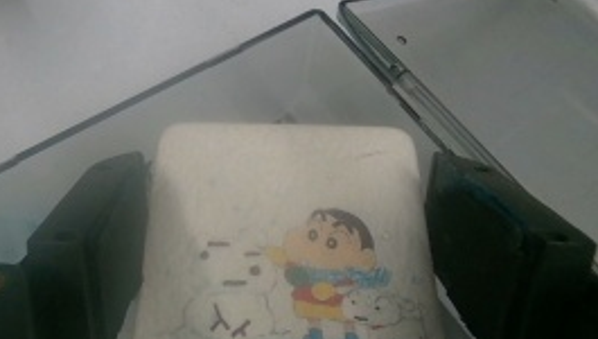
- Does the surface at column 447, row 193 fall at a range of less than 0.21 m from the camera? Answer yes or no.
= Yes
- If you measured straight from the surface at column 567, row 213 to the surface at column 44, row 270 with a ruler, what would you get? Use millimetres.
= 156
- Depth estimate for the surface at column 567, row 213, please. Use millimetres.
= 164
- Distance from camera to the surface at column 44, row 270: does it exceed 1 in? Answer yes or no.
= Yes
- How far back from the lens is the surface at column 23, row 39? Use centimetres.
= 17.6
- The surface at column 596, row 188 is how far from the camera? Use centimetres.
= 17.0
